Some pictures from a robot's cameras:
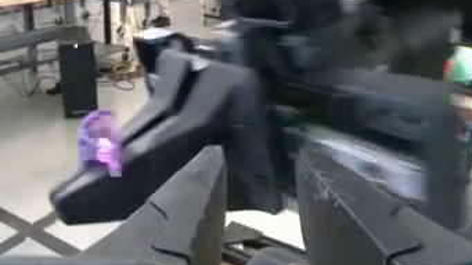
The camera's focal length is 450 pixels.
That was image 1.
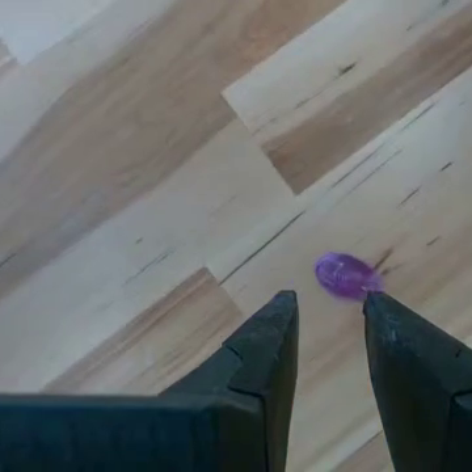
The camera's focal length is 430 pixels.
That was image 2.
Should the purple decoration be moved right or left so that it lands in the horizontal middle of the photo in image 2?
left
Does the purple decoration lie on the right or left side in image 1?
left
